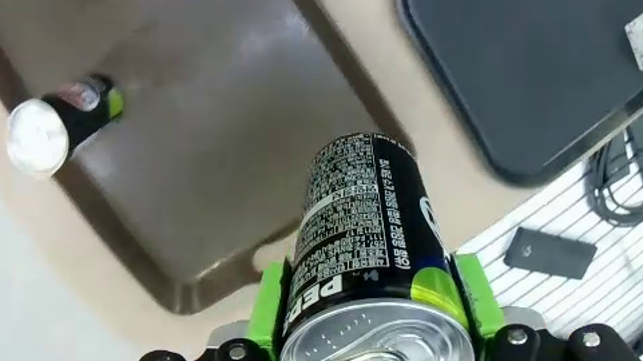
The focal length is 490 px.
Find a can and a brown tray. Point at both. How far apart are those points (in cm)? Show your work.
Can: pixel (376, 353), depth ~ 10.7 cm
Brown tray: pixel (239, 79), depth ~ 40.3 cm
Difference across the image ~ 14.3 cm
Depth difference = 40.3 - 10.7 = 29.6 cm
Distance = sqrt(difference across the image**2 + depth difference**2) = sqrt(14.3**2 + 29.6**2) = 32.9 cm
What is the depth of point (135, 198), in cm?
41.8
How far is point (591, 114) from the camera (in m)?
0.459
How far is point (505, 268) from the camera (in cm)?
66.6
